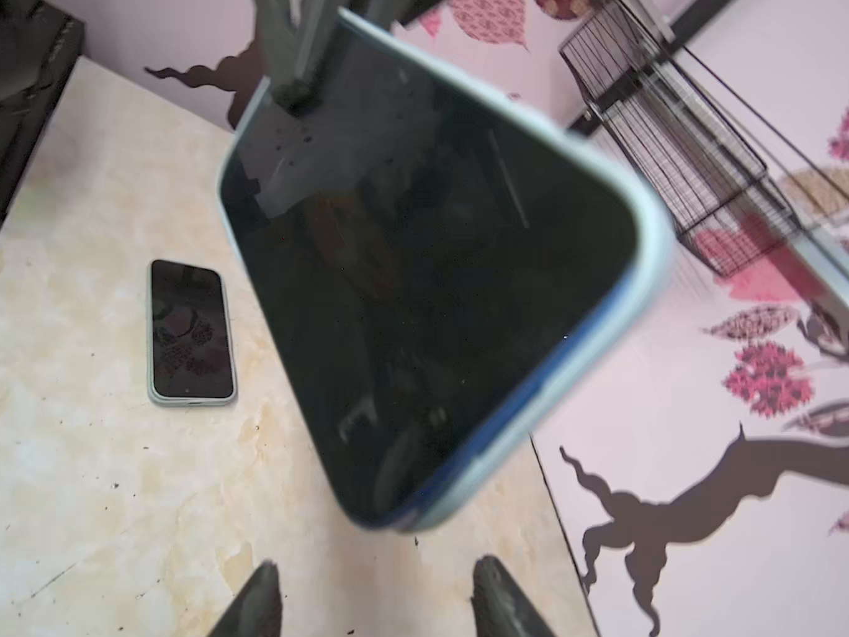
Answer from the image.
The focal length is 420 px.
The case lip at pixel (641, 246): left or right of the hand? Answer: right
